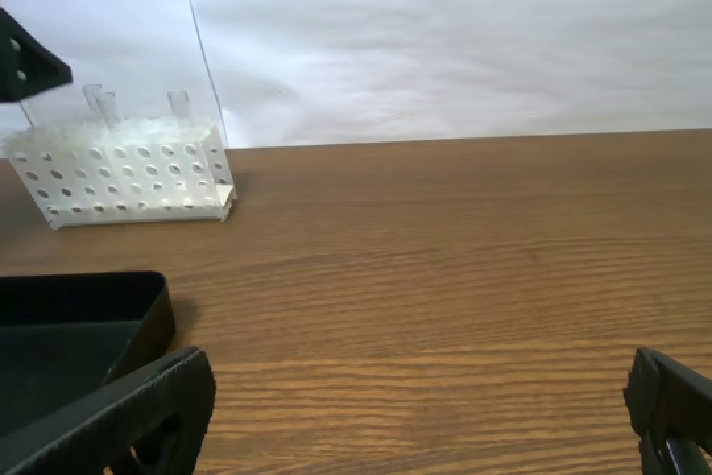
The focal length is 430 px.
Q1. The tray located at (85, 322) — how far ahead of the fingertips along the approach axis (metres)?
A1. 0.182

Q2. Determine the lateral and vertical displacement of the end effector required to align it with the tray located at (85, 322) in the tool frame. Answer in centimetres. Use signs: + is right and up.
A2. -26.0, -13.6

